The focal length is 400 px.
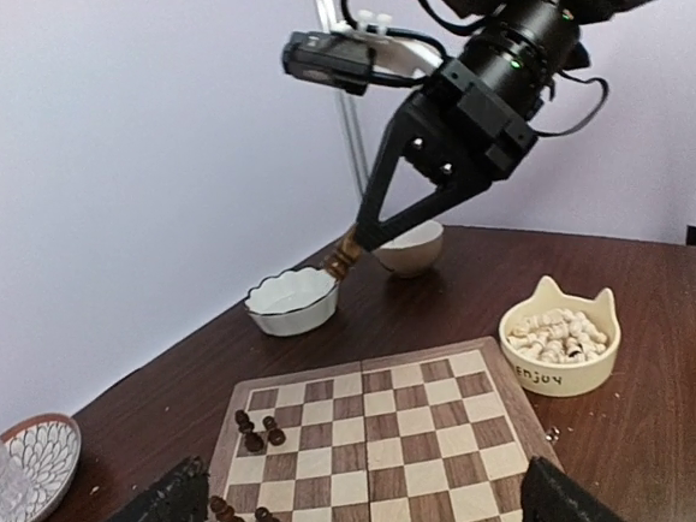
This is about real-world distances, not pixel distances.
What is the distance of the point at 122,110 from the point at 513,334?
617 mm

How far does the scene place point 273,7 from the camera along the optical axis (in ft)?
2.361

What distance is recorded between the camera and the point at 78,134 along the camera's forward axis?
1.566 feet

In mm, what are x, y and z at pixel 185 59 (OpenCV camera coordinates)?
(-277, -342, 594)

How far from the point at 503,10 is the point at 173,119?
0.545m

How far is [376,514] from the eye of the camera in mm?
245

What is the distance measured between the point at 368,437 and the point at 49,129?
1.843ft

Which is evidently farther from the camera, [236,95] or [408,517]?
[236,95]

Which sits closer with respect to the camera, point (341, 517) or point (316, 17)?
point (341, 517)

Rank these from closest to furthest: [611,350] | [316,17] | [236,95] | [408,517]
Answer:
[408,517] < [611,350] < [236,95] < [316,17]

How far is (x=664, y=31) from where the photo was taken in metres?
0.434

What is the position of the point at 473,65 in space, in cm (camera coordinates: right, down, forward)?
(7.2, -11.4, 20.9)

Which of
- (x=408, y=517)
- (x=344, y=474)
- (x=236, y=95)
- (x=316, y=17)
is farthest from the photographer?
(x=316, y=17)

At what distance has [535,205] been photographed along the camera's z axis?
2.374ft

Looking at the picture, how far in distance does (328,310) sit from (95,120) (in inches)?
17.53

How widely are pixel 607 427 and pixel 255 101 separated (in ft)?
2.428

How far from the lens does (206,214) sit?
0.658m

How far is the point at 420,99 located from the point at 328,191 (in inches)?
26.91

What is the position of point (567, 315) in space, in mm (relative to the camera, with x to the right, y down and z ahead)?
(236, 58, 388)

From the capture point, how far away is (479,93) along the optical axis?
185 millimetres

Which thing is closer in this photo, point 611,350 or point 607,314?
point 611,350

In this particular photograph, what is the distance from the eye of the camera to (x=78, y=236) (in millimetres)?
493

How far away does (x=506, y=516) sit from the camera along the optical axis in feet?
0.713
